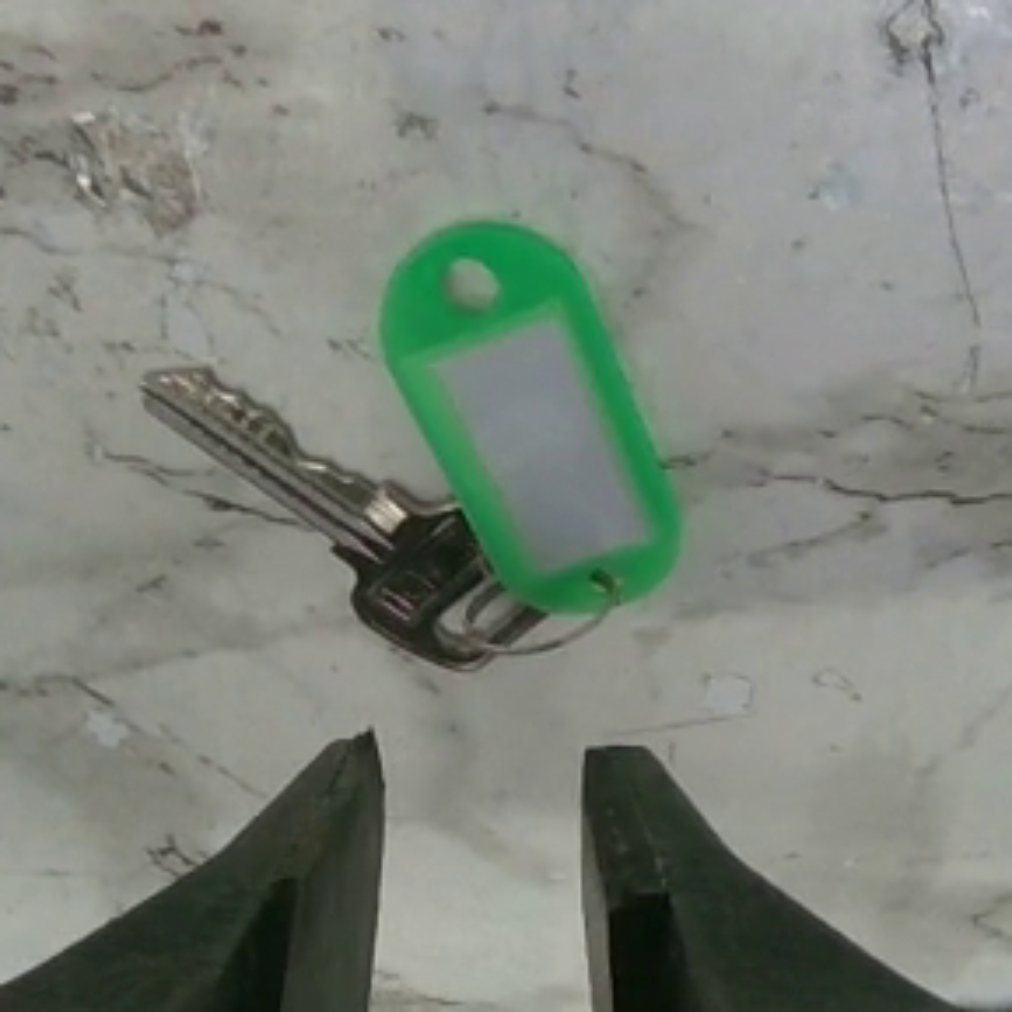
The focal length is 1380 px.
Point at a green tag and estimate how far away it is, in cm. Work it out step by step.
Position in the image: (495, 337)
Endpoints: (441, 463), (623, 372)
Size in the image = √((623 − 441)² + (463 − 372)²) = 203 px
True size ≈ 2.2 cm
Depth = focal length × true size / size in the image = 1380 × 2.2 / 203 = 15.0 cm
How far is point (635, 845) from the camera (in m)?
0.110
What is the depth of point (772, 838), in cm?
19.2
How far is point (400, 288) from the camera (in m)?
0.139
